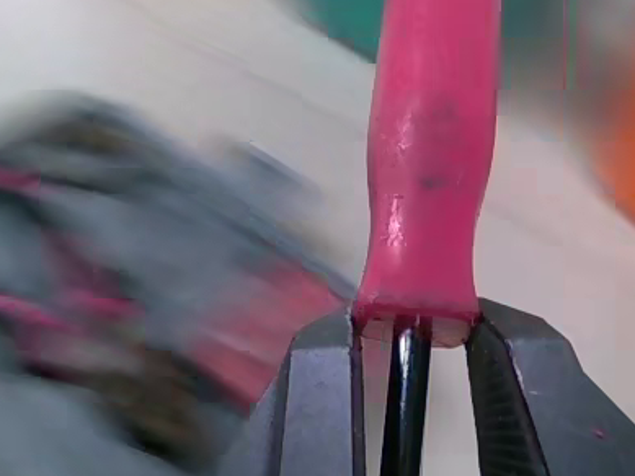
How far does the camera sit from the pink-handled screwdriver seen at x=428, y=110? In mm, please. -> 102
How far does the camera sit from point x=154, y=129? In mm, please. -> 305
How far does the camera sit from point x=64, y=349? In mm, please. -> 215
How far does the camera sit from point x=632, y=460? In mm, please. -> 59
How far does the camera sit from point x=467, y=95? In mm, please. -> 104
